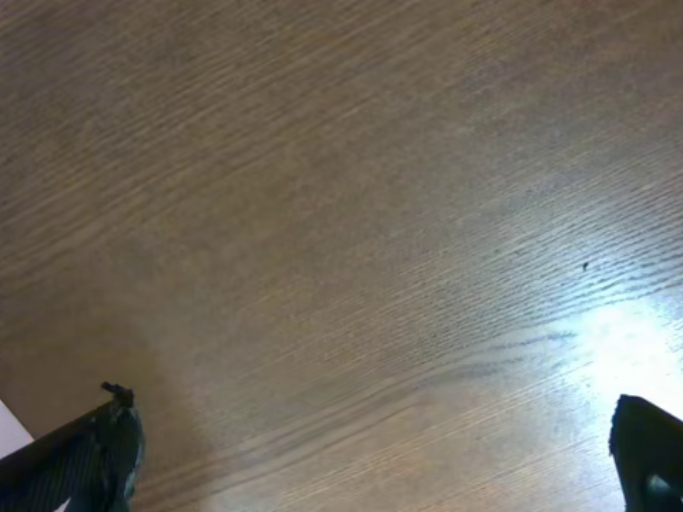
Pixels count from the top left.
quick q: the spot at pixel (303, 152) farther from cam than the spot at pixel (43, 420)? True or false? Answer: False
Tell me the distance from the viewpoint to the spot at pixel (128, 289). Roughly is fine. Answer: Depth: 10 inches.
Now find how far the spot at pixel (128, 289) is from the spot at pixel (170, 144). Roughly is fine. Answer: 3 inches
